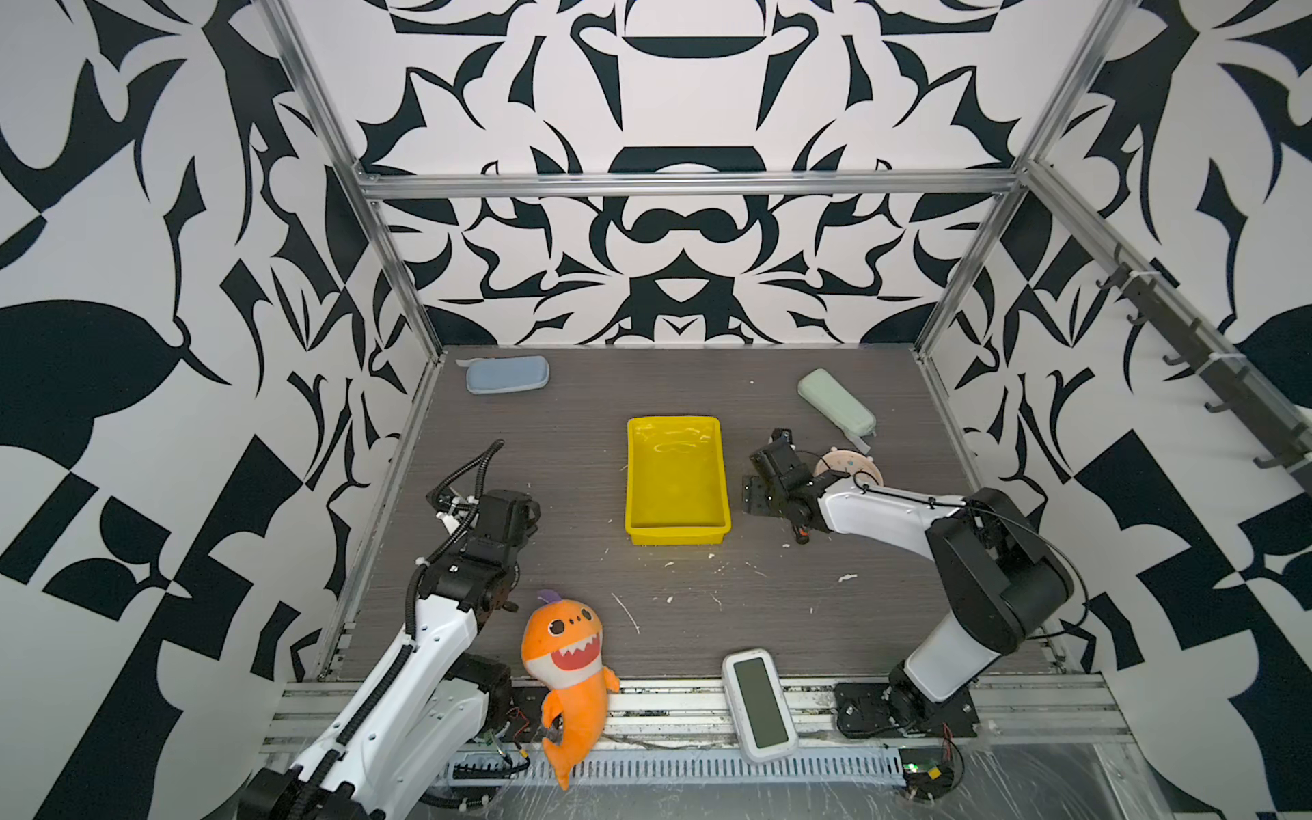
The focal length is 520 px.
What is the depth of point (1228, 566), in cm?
60.8
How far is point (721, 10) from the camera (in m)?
0.76
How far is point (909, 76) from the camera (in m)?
0.83
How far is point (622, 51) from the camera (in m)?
0.80
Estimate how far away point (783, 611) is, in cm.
85.3
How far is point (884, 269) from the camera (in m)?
1.12
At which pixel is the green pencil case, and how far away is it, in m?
(849, 415), 1.085 m
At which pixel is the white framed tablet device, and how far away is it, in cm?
(761, 712), 71.4 cm
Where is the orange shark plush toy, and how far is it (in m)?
(562, 644), 0.735 m
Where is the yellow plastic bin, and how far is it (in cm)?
(676, 491), 100.4 cm
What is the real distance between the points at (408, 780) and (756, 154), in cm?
100.6
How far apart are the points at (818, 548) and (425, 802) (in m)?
0.69
